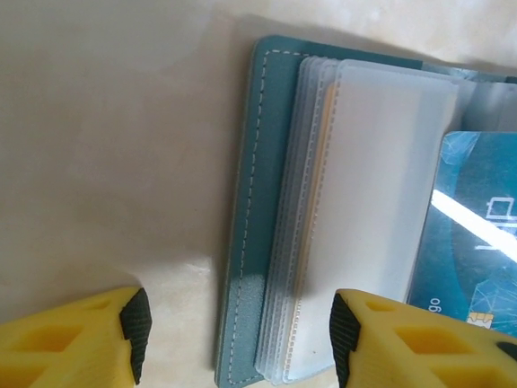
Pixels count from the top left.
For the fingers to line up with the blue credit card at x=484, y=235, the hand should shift 8 cm to the right.
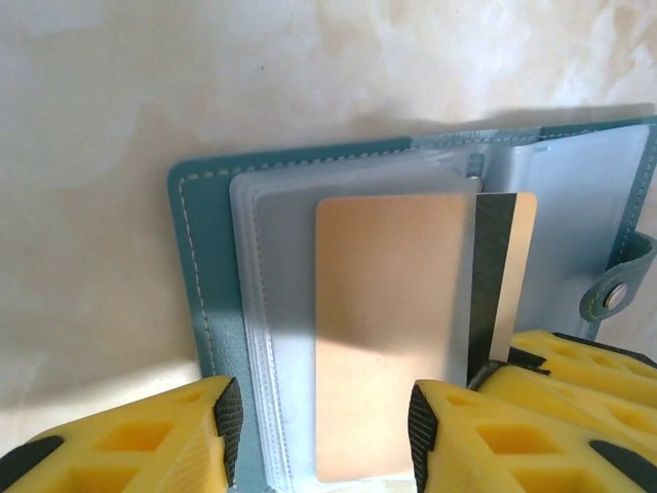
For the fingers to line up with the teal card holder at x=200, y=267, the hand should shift 3 cm to the left.
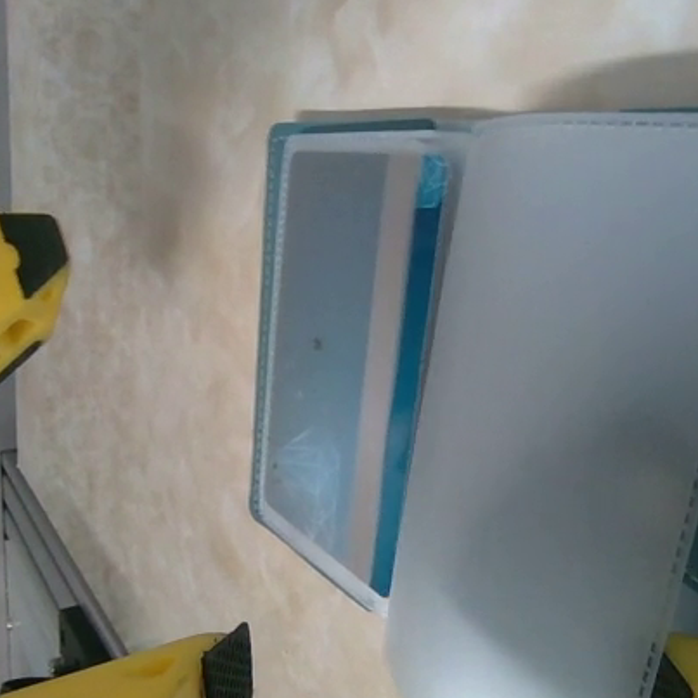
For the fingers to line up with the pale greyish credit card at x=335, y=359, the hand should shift 2 cm to the left.
